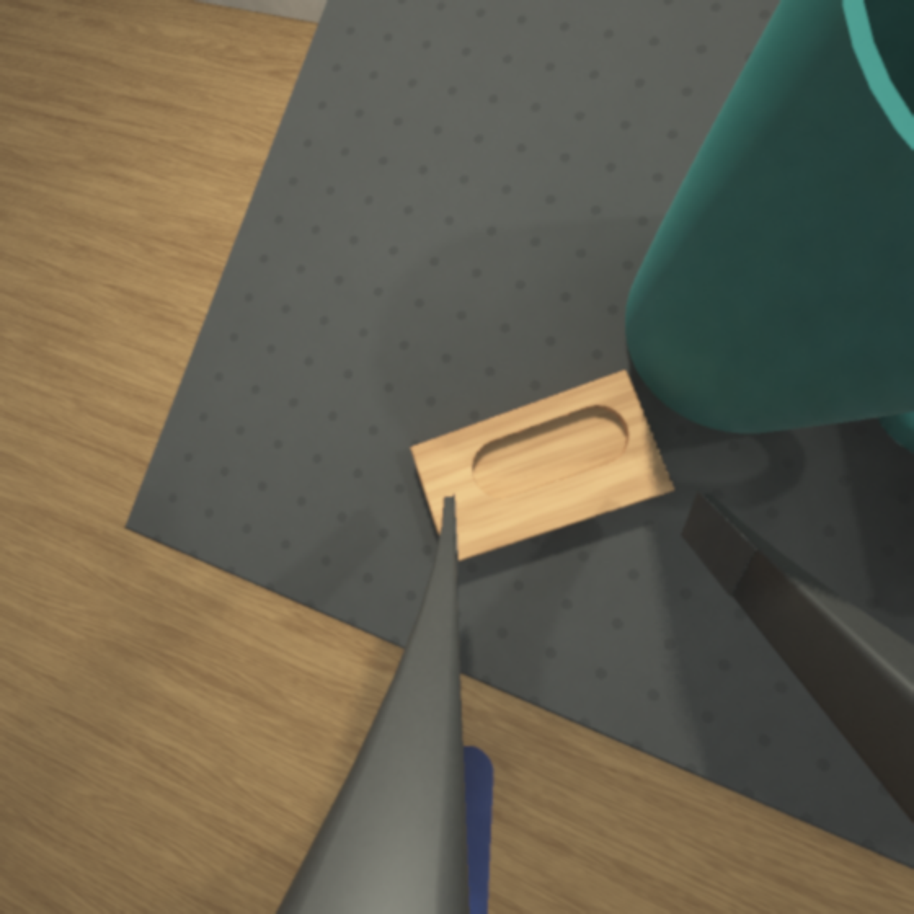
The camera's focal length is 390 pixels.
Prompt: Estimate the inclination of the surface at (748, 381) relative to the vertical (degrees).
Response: 2°

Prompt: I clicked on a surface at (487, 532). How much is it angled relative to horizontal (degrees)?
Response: 0°

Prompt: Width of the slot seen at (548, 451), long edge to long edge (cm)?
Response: 2.4 cm

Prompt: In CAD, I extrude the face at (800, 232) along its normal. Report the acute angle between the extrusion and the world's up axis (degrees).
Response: 89°

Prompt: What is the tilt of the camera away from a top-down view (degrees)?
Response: 9°

